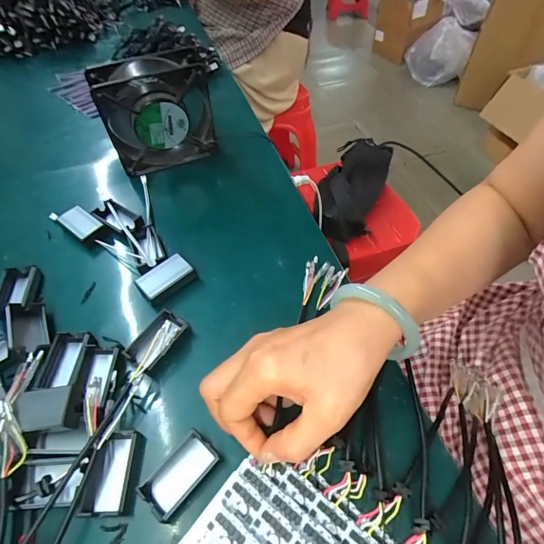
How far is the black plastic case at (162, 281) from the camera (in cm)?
34.2
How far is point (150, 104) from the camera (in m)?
0.39
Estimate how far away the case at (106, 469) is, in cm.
25.2
